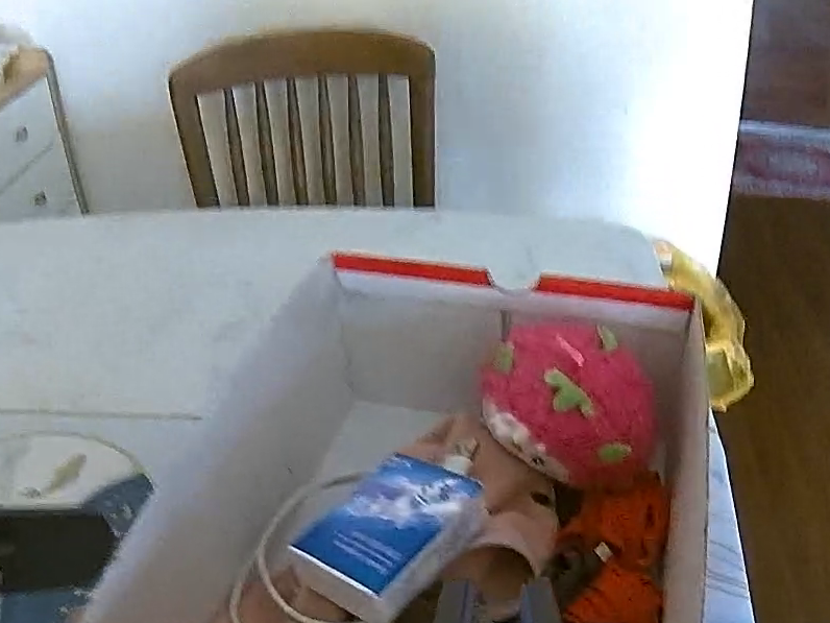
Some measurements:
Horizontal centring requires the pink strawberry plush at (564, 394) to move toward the left.
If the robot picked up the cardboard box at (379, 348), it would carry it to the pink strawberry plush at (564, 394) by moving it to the right in the frame.
